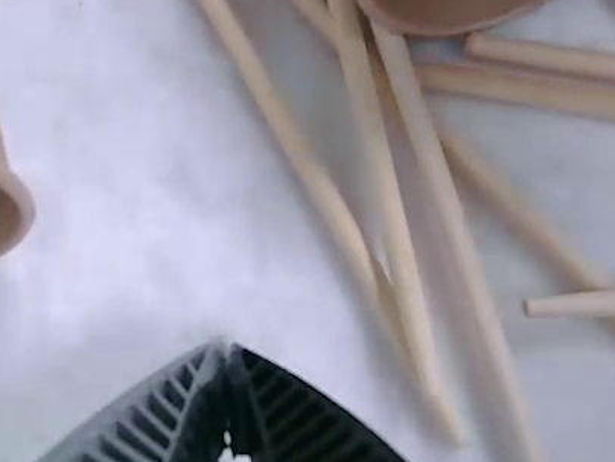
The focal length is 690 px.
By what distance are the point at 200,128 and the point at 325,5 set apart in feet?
0.12

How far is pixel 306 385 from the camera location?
0.372ft

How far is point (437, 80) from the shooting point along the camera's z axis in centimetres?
14.3

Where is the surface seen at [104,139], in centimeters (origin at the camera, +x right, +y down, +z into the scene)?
(-4.3, -1.9, 14.3)

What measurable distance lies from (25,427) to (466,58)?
0.12 meters

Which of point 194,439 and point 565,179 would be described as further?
point 565,179

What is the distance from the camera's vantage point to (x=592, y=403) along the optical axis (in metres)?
0.13

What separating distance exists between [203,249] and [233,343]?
0.02 m

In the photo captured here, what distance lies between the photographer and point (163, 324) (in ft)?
0.45

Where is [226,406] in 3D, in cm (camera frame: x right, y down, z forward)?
(-1.4, 3.1, 11.9)

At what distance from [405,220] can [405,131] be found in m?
0.02

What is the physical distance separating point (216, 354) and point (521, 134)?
76 millimetres

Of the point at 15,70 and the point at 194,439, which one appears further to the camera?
the point at 15,70

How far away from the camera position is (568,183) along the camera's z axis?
5.57 inches

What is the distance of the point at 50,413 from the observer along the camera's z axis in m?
0.13

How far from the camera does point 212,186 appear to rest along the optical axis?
0.14m

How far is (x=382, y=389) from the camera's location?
0.13m

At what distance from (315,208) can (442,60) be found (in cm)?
4.1

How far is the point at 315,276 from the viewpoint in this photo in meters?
0.14

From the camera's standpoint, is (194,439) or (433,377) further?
(433,377)

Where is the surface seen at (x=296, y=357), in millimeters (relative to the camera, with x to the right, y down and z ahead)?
(-2, 25, 135)
